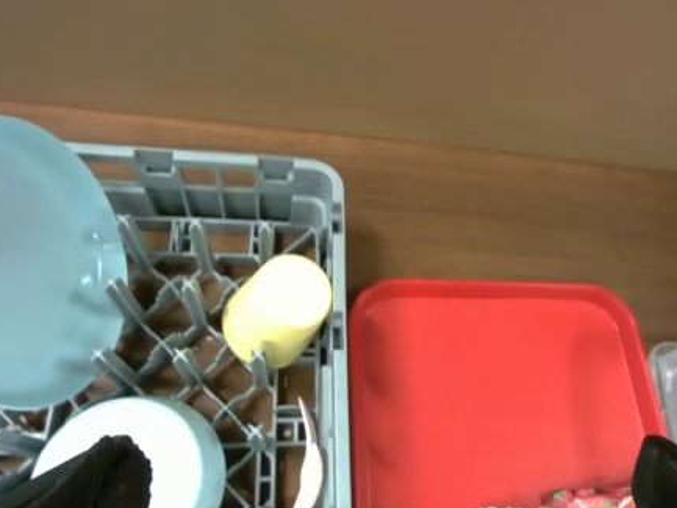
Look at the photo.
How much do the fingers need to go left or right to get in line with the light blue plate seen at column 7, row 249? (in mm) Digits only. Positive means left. 251
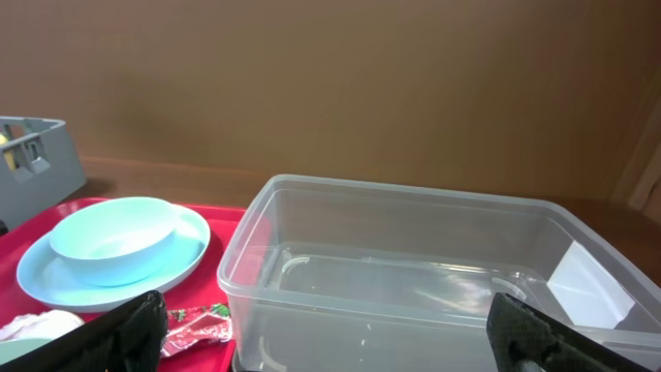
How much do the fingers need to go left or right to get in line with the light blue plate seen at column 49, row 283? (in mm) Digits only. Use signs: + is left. 275
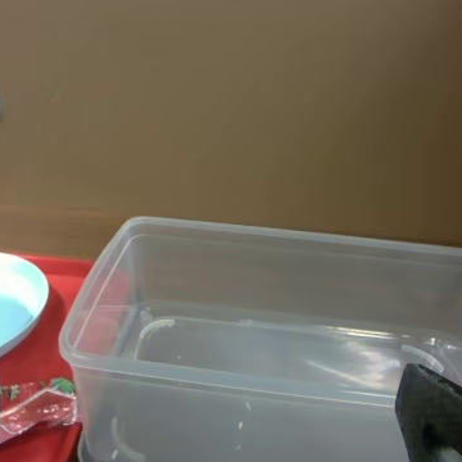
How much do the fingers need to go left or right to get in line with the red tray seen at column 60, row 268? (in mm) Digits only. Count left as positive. 154
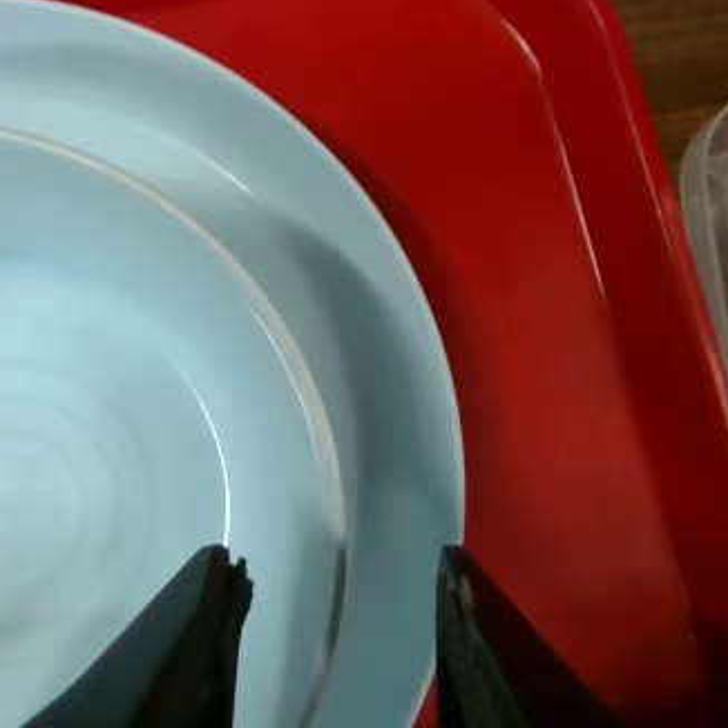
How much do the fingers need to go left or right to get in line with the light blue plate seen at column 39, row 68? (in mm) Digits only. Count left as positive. 62
